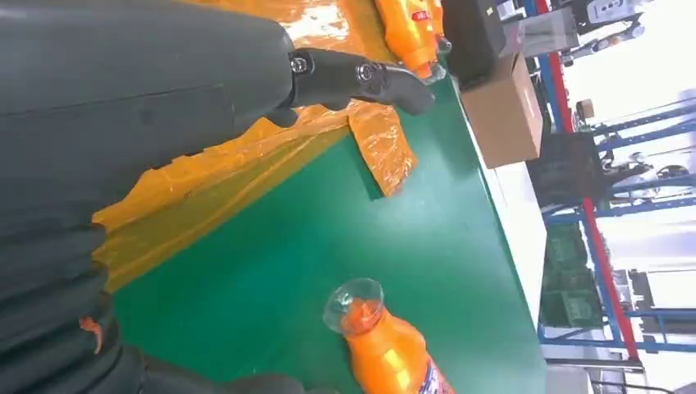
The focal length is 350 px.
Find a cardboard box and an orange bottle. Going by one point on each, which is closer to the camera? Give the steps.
Cardboard box: at (501, 104), depth ~ 77.8 cm
Orange bottle: at (407, 16), depth ~ 52.0 cm
Comparison: 52.0 < 77.8
Answer: orange bottle
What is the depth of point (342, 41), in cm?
46.4
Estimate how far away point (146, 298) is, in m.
0.220
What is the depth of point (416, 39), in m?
0.524
